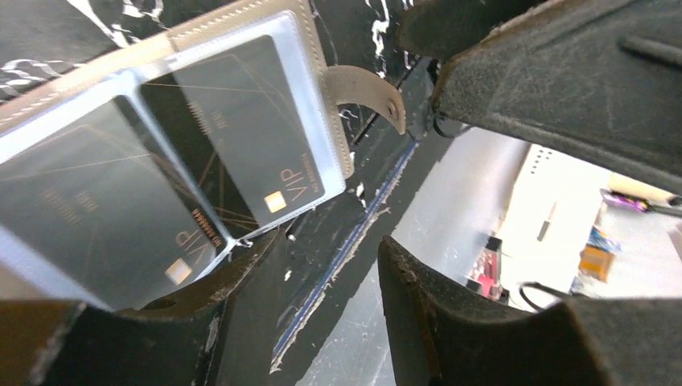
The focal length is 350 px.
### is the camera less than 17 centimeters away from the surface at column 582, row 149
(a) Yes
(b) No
a

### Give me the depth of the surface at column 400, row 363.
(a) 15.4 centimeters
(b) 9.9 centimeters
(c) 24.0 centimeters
b

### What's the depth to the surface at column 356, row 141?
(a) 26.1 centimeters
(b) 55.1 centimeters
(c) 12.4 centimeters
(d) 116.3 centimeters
a

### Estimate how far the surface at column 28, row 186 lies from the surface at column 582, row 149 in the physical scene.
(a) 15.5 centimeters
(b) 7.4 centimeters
a

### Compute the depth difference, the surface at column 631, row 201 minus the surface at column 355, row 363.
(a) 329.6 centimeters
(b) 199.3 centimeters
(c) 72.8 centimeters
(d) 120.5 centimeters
b

